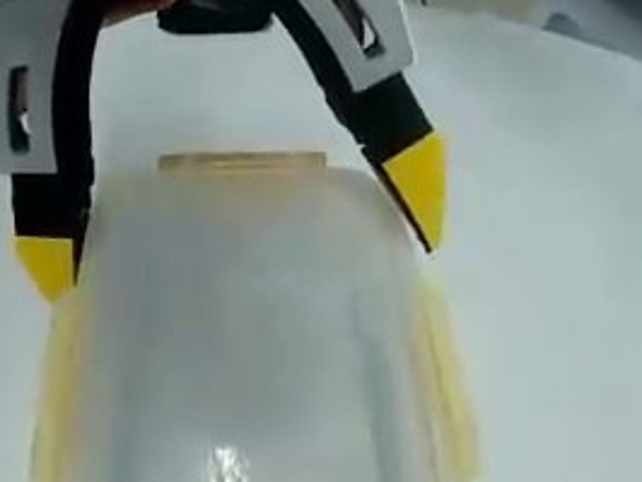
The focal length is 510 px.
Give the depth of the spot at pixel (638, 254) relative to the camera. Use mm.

298 millimetres from the camera.

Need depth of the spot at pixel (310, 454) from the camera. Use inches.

5.7 inches, roughly.

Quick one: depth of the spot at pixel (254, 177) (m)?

I'd estimate 0.184 metres.

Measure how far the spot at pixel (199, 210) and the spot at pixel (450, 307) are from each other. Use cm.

Somewhere around 13.4 centimetres.

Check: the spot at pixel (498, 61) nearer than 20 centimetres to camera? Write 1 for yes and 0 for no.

0

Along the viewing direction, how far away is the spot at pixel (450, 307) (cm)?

The spot at pixel (450, 307) sits about 24.4 centimetres away.

